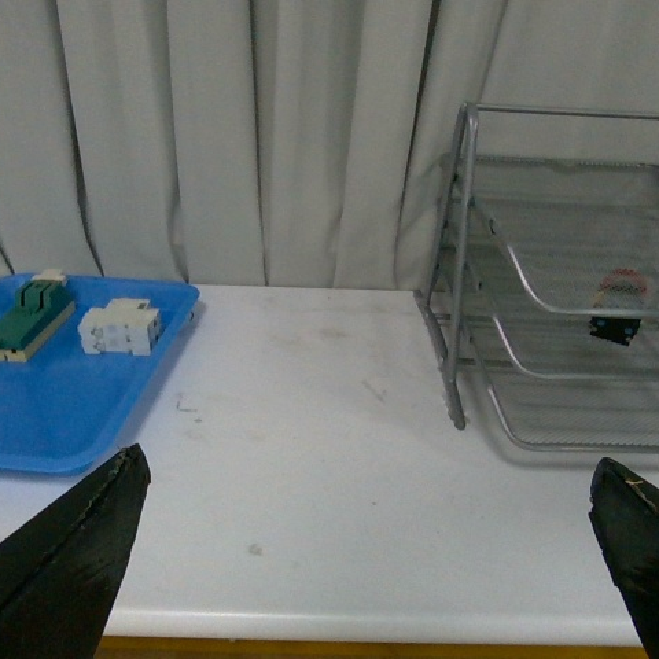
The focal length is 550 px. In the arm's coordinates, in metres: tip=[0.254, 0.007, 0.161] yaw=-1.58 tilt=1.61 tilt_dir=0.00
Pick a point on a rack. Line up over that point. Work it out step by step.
Rack: at (461, 262)
Going straight down, the gripper lands: below the image
Gap right in the image ≈ 0.131 m
Gap up in the image ≈ 0.392 m
Image right, in the arm's axes = (cos(yaw), sin(yaw)) = (cos(-1.58), sin(-1.58)) = (-0.009, -1.000)
Image up, in the arm's axes = (-sin(yaw), cos(yaw)) = (1.000, -0.009)
Move = gap right * image right + gap up * image up = 0.131 * (-0.009, -1.000) + 0.392 * (1.000, -0.009) = (0.391, -0.135) m
Target = tip + move = (0.254, 0.007) + (0.391, -0.135) = (0.645, -0.128) m
Length of the move = sqrt(0.391^2 + (-0.135)^2) = 0.414 m
Lined up before the move (within 0.02 m)? 0.414 >= 0.02, so no
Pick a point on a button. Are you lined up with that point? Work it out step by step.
Button: at (614, 309)
Going straight down, the gripper lands: below the image
Gap right in the image ≈ 0.204 m
Gap up in the image ≈ 0.262 m
Image right, in the arm's axes = (cos(yaw), sin(yaw)) = (cos(-1.58), sin(-1.58)) = (-0.009, -1.000)
Image up, in the arm's axes = (-sin(yaw), cos(yaw)) = (1.000, -0.009)
Move = gap right * image right + gap up * image up = 0.204 * (-0.009, -1.000) + 0.262 * (1.000, -0.009) = (0.260, -0.206) m
Target = tip + move = (0.254, 0.007) + (0.260, -0.206) = (0.514, -0.199) m
Length of the move = sqrt(0.260^2 + (-0.206)^2) = 0.332 m
Lined up (within 0.02 m)? 0.332 >= 0.02, so no
